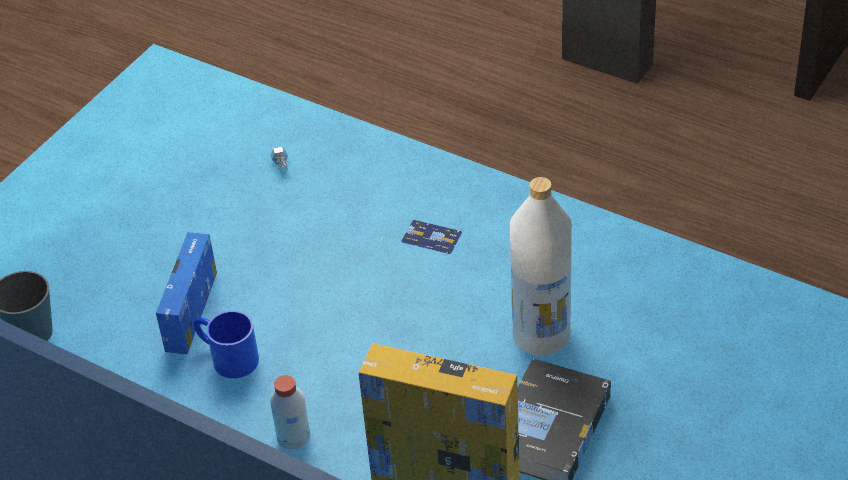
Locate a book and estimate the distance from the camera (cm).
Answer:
(557, 418), 244.5 cm

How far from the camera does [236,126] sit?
298.5cm

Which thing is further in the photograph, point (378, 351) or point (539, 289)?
point (539, 289)

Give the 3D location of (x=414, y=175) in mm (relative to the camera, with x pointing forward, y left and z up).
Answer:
(2872, 16, 108)

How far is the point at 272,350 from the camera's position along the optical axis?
261.2cm

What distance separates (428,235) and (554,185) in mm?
1033

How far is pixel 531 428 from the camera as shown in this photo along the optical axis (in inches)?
95.84

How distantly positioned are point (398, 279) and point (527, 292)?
0.948 ft

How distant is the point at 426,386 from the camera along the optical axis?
2174mm

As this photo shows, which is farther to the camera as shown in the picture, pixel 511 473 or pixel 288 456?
pixel 511 473

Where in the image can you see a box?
(186, 293)

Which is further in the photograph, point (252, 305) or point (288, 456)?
point (252, 305)

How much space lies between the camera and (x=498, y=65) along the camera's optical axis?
4.059 meters

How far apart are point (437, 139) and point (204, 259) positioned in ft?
4.288

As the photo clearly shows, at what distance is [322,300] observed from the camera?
268.0 centimetres

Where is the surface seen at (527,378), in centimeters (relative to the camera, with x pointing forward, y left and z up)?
(250.0, -15.1, -20.2)

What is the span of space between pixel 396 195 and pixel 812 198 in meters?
1.221

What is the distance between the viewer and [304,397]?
2435 millimetres

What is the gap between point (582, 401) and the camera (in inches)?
97.01
